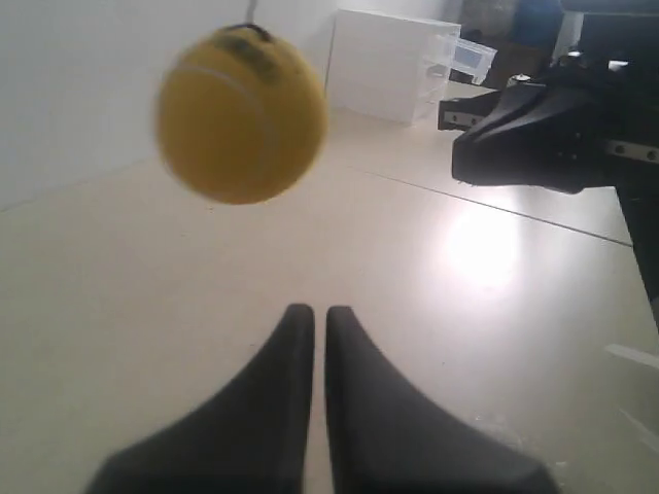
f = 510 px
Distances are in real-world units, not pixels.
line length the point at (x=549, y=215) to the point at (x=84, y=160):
64.9cm.
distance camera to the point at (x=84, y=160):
65.5cm.
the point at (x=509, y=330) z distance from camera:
48.5cm.
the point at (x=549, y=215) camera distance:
75.3cm.
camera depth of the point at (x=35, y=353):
39.3cm.
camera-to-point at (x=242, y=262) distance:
54.2cm.
